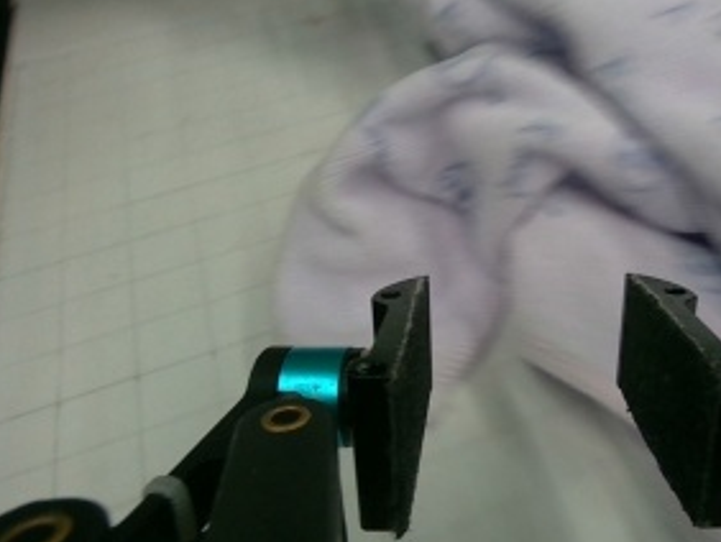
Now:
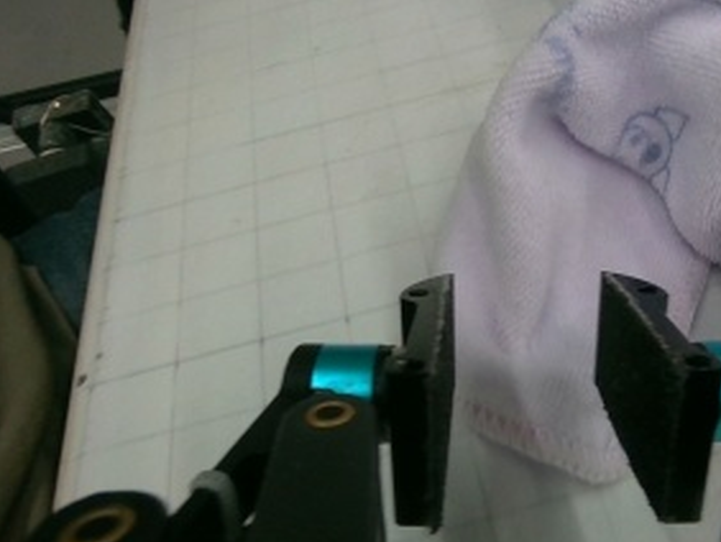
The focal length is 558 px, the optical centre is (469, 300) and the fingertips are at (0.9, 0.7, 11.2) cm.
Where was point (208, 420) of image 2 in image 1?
[90, 449]
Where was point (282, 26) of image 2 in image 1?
[153, 98]
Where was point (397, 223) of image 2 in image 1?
[259, 269]
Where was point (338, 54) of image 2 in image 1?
[206, 123]
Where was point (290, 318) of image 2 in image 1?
[163, 356]
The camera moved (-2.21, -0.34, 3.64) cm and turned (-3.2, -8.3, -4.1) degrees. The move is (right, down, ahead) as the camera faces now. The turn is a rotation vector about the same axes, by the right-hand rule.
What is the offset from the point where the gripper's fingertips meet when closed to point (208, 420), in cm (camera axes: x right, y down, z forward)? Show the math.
Match in image 1: (90, 449)
Lens distortion: small
Corrected for the turn = (90, 449) rotated by (3.2, 8.3, 4.1) degrees = (194, 383)
Shift in y = 383 - 420 = -37 px
Pixels from centre = 383 - 300 = 83 px
Depth = (focal length * move down - pixels from centre * move ahead) / shift = (558 * (-0.34) - 83 * 3.64) / (-37) = (-189.72 - 302.12) / (-37) = -491.84 / (-37) = 13.3 cm
Right of the camera = (x - centre x) * depth / focal length = (208 - 469) * 13.3 / 558 = -6.2 cm
Down from the camera = (y - centre y) * depth / focal length = (420 - 300) * 13.3 / 558 = 2.9 cm
From the fingertips = (right, down, depth) - fingertips = (-6.2, 2.9, 13.3) - (0.9, 0.7, 11.2) = (-7.1, 2.2, 2.1) cm
Would the fingertips close on that exact spot? no
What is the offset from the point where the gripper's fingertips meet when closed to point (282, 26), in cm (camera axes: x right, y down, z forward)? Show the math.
Match in image 1: (153, 98)
Lens distortion: small
Corrected for the turn = (153, 98) rotated by (3.2, 8.3, 4.1) degrees = (262, 58)
Shift in y = 58 - 26 = 32 px
Pixels from centre = 58 - 300 = -242 px
Depth = (focal length * move down - pixels from centre * move ahead) / shift = (558 * (-0.34) - (-242) * 3.64) / 32 = (-189.72 - (-880.88)) / 32 = 691.16 / 32 = 21.6 cm
Right of the camera = (x - centre x) * depth / focal length = (282 - 469) * 21.6 / 558 = -7.2 cm
Down from the camera = (y - centre y) * depth / focal length = (26 - 300) * 21.6 / 558 = -10.6 cm
From the fingertips = (right, down, depth) - fingertips = (-7.2, -10.6, 21.6) - (0.9, 0.7, 11.2) = (-8.1, -11.3, 10.4) cm
Would the fingertips close on that exact spot? no
